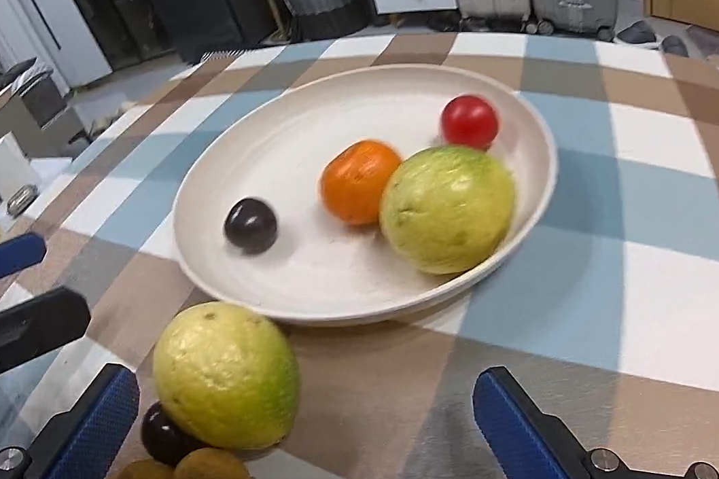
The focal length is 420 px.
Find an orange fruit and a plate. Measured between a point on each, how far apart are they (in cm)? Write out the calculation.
Orange fruit: at (355, 178), depth ≈ 17.2 cm
Plate: at (325, 270), depth ≈ 18.5 cm
Difference across the image ≈ 4.1 cm
Depth difference = 18.5 - 17.2 = 1.3 cm
Straight-line distance = sqrt(difference across the image^2 + depth difference^2) = sqrt(4.1^2 + 1.3^2) = 4.3 cm
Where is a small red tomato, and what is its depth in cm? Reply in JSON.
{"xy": [468, 119], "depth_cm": 18.8}
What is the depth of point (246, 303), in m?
0.156
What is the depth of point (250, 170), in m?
0.258
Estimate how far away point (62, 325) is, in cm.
12.2
